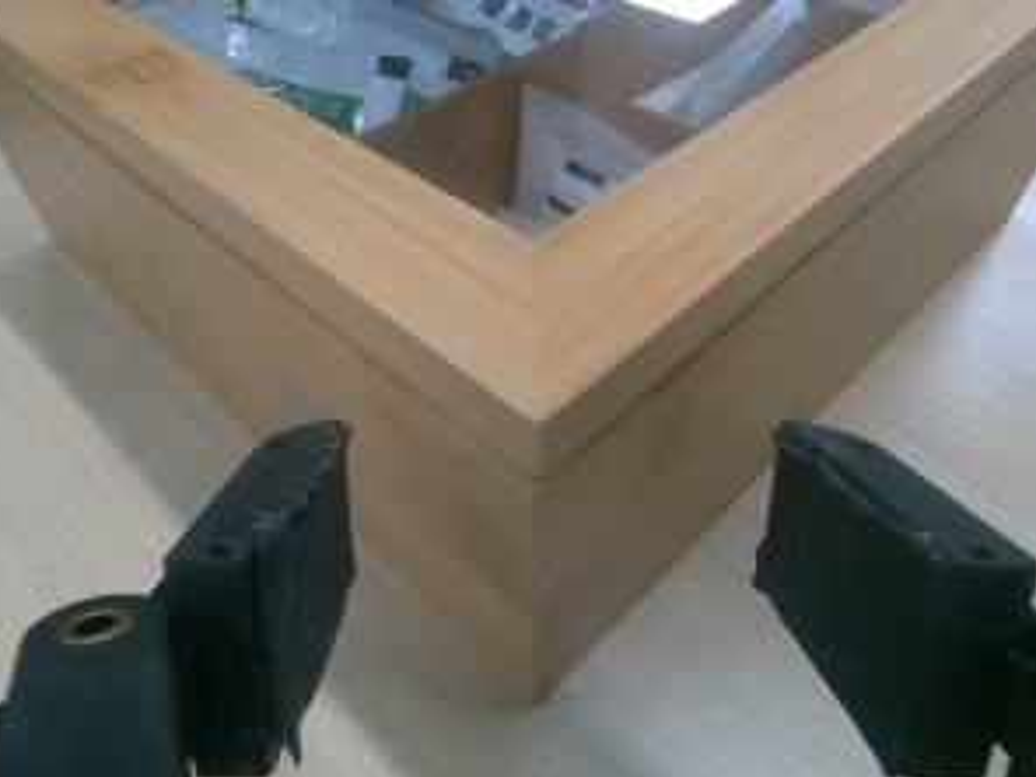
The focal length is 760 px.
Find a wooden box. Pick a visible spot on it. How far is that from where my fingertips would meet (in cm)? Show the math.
Where the fingertips would meet: at (549, 464), depth ~ 11.2 cm
Wooden box: at (565, 372), depth ~ 9.1 cm
Forward = object depth - fingertip depth = 9.1 - 11.2 = -2.1 cm
Right of the fingertips ~ 0.0 cm
Down from the fingertips ~ -1.2 cm
Straight-line distance = sqrt(forward**2 + right**2 + down**2) = sqrt((-2.1)**2 + 0.0**2 + (-1.2)**2) = 2.4 cm
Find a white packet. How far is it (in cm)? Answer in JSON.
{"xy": [705, 96], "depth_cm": 16.6}
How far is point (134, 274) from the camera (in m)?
0.195
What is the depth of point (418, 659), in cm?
15.7
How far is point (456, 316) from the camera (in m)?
0.098
